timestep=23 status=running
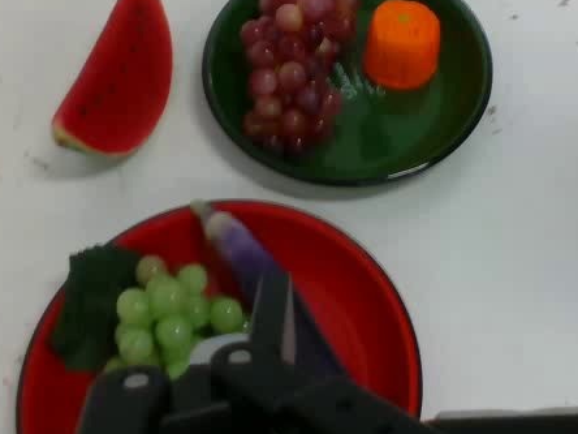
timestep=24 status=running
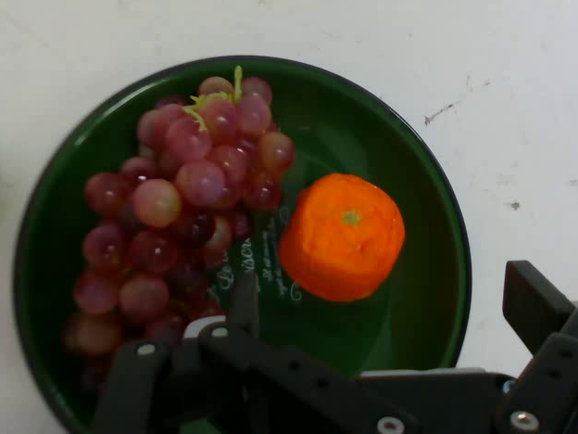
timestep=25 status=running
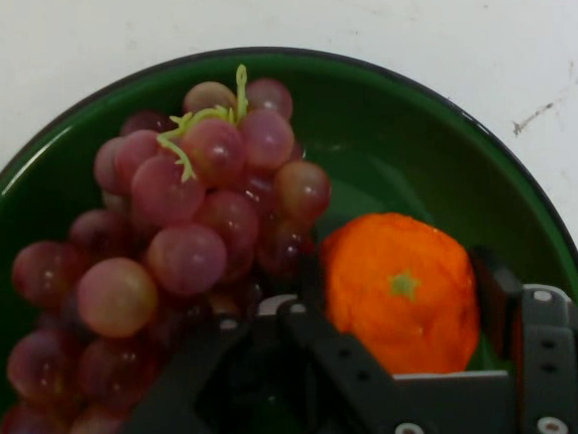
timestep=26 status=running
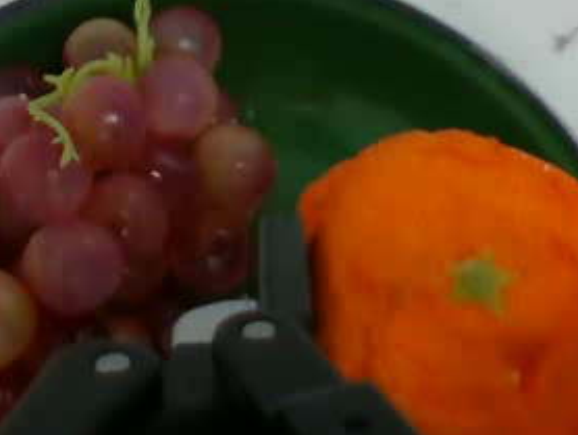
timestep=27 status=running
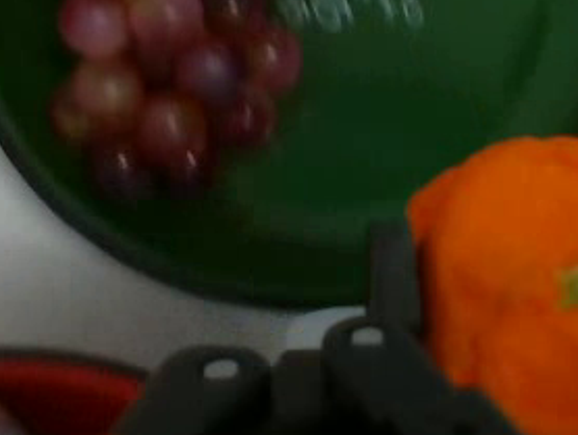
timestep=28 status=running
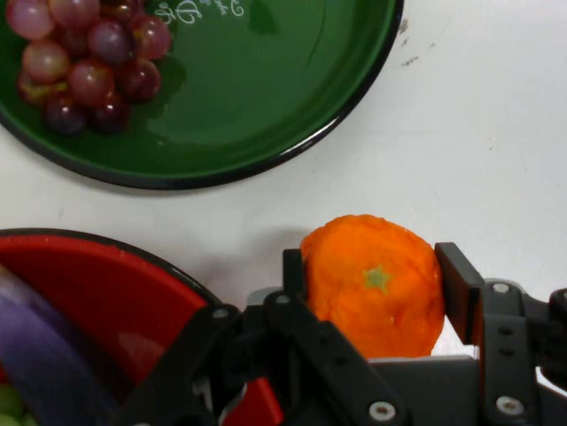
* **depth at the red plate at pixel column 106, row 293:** 24.3 cm
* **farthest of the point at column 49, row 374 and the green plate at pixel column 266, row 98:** The green plate at pixel column 266, row 98
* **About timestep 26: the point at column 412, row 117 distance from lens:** 33.2 cm
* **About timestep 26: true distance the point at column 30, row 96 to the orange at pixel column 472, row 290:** 16.5 cm
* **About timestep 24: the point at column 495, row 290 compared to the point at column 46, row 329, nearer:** The point at column 46, row 329
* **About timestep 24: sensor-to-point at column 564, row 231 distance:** 32.5 cm
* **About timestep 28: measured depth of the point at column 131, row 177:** 23.9 cm
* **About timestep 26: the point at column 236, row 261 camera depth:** 30.6 cm
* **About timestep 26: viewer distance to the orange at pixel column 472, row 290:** 17.3 cm
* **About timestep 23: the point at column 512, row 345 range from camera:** 52.0 cm
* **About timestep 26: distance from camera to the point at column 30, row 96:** 30.6 cm
